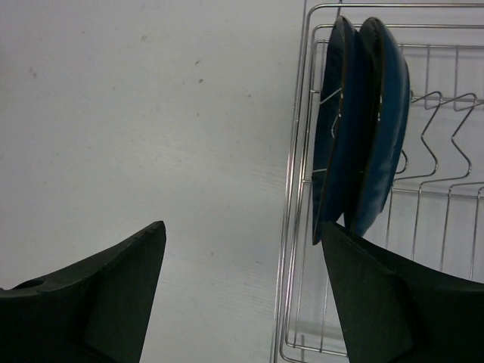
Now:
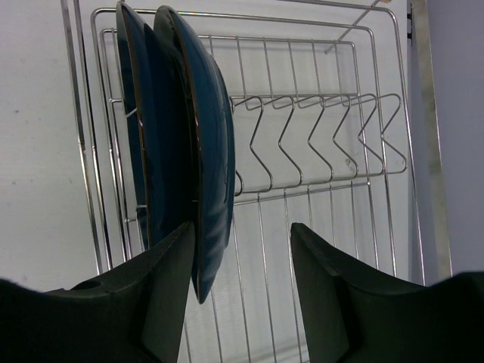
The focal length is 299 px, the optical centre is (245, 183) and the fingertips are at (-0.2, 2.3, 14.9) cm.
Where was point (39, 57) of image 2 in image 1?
[272, 61]
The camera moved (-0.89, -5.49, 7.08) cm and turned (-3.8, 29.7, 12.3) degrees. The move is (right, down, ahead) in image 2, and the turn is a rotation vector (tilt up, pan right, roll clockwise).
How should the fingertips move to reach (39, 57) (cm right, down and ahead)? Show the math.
Same point in image 1: (272, 61)
Lens distortion: small, but the point shifts too little to triangulate reliably
Estimated depth ≈ 26.4 cm
Right of the camera ≈ -18.5 cm
Down from the camera ≈ -11.3 cm
From the fingertips = (right, down, depth) - fingertips = (-18.5, -11.3, 26.4) - (-0.2, 2.3, 14.9) = (-18.3, -13.6, 11.5) cm
Is that point where the fingertips would close? no
